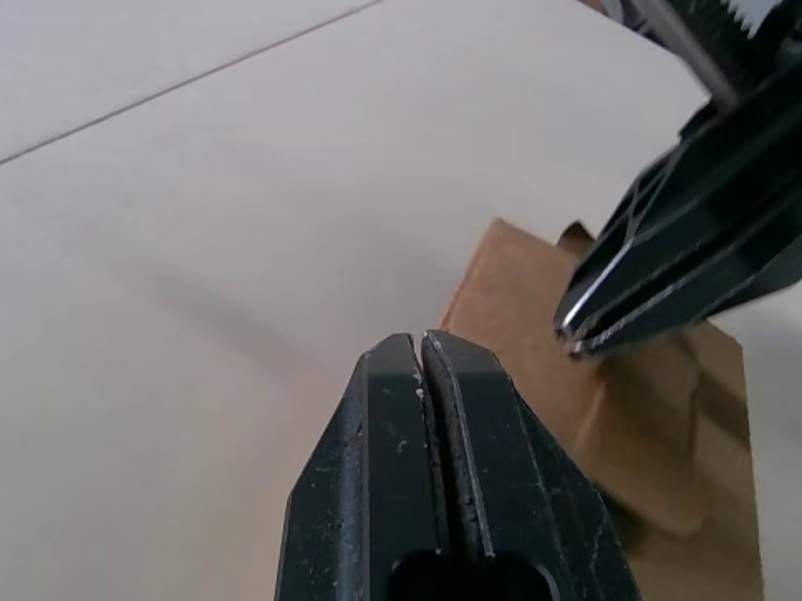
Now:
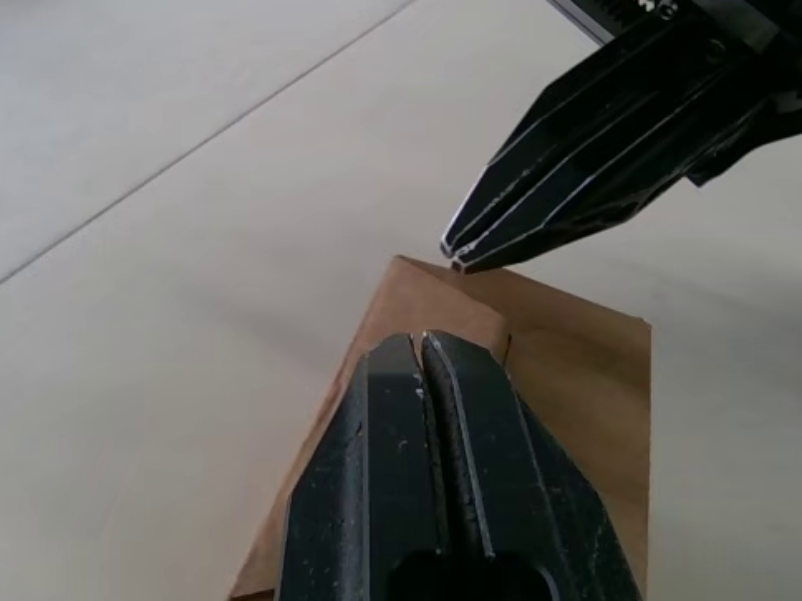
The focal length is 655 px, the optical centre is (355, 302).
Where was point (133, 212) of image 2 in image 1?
[133, 126]
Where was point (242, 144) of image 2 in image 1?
[251, 82]
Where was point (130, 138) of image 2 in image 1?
[132, 51]
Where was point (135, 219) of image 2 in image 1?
[135, 133]
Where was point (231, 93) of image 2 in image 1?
[241, 29]
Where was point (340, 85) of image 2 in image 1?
[352, 45]
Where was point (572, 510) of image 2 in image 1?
on the gripper
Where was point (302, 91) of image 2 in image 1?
[313, 43]
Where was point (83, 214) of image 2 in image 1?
[78, 117]
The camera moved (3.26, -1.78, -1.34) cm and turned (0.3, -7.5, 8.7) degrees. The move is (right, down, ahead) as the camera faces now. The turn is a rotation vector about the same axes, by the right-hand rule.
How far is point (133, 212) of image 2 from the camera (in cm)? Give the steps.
In image 1: (133, 126)
Lens distortion: small
Without the rotation = (133, 126) rotated by (-0.3, 7.5, -8.7) degrees = (202, 164)
Parallax in x = 202 - 133 = 69 px
Pixels from centre = 202 - 355 = -153 px
Depth = (focal length * move right - pixels from centre * move ahead) / parallax = (655 * 3.26 - (-153) * (-1.34)) / 69 = (2135.3 - 205.02) / 69 = 1930.28 / 69 = 28.0 cm
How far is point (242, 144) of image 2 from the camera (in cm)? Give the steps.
In image 1: (251, 82)
Lens distortion: small
Without the rotation = (251, 82) rotated by (-0.3, 7.5, -8.7) degrees = (306, 101)
Parallax in x = 306 - 242 = 64 px
Pixels from centre = 306 - 355 = -49 px
Depth = (focal length * move right - pixels from centre * move ahead) / parallax = (655 * 3.26 - (-49) * (-1.34)) / 64 = (2135.3 - 65.66) / 64 = 2069.64 / 64 = 32.3 cm
